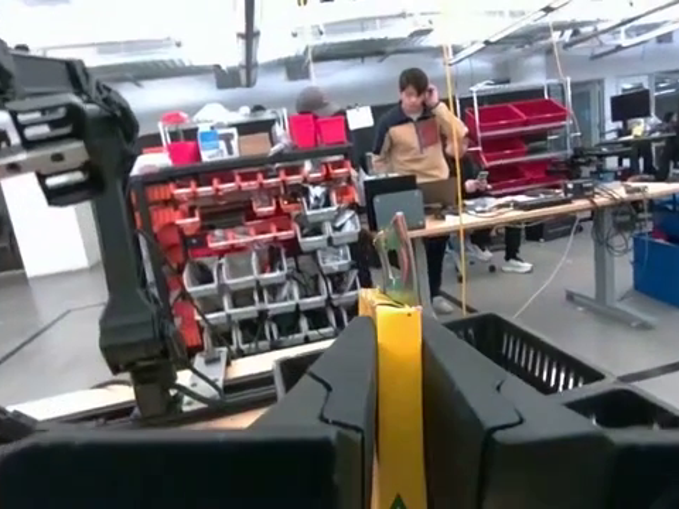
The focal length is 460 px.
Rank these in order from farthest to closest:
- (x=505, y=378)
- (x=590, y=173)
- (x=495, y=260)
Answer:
(x=495, y=260) > (x=590, y=173) > (x=505, y=378)

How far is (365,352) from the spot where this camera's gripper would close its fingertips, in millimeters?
27

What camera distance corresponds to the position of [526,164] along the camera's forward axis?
14.126 feet

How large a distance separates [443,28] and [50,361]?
15.029ft

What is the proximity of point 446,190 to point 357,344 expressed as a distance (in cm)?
248.7

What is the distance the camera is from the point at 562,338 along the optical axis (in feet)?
8.217

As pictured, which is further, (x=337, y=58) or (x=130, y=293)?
(x=337, y=58)

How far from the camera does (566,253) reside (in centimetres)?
395.2

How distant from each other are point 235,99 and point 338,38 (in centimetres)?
125.1

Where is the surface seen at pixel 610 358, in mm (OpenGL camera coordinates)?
(1341, -515, -2219)

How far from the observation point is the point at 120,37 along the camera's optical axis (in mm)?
4370

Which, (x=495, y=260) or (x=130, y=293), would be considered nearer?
(x=130, y=293)

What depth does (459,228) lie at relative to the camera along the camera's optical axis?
2.202m

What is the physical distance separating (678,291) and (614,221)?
0.548 metres

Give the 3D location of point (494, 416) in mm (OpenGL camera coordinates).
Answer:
(21, -22, -60)

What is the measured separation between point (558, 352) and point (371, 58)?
503.9 cm

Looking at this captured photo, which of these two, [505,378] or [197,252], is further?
[197,252]

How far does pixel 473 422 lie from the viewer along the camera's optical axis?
2.45 inches

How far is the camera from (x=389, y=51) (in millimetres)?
4794

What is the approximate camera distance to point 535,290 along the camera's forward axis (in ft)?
10.876

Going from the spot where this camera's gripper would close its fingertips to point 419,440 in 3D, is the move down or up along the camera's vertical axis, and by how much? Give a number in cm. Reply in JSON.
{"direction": "down", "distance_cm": 1.7}

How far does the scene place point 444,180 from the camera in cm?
249.1

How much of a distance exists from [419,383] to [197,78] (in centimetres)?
530.0

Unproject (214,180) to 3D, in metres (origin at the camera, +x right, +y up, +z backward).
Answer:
(-0.590, 0.350, -2.163)

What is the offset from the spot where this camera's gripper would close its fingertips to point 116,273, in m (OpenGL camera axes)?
(-0.285, -0.004, -0.452)

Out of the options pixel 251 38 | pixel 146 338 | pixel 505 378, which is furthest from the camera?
pixel 251 38

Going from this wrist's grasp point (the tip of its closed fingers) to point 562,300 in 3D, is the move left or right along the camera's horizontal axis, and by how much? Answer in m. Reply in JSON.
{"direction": "right", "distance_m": 1.501}
